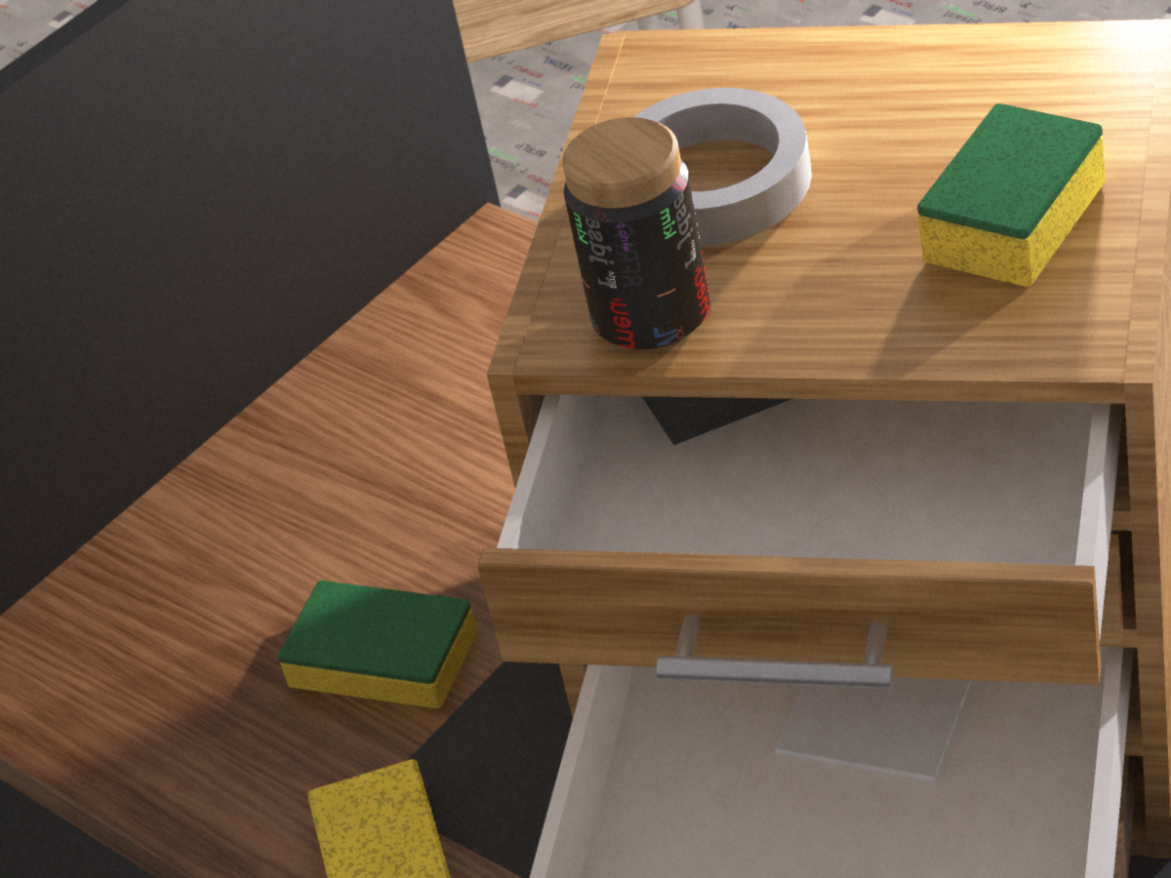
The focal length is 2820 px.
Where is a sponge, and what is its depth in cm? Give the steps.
Position in the image: (379, 644)
Edges: (291, 631), (465, 655)
Apparent size = √((465 − 291)² + (655 − 631)²) = 176 px
Physical size ≈ 11.0 cm
Distance from the camera = focal length × physical size / apparent size = 2820 × 11.0 / 176 = 176.2 cm
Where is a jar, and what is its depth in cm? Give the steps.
Position in the image: (635, 233)
Edges: (613, 119), (658, 347)
Apparent size = √((658 − 613)² + (347 − 119)²) = 232 px
Physical size ≈ 11.5 cm
Distance from the camera = focal length × physical size / apparent size = 2820 × 11.5 / 232 = 139.8 cm
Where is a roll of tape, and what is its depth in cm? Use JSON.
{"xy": [747, 125], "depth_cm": 149.9}
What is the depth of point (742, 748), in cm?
152.5
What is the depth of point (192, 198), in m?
1.85
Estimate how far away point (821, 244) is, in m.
1.43
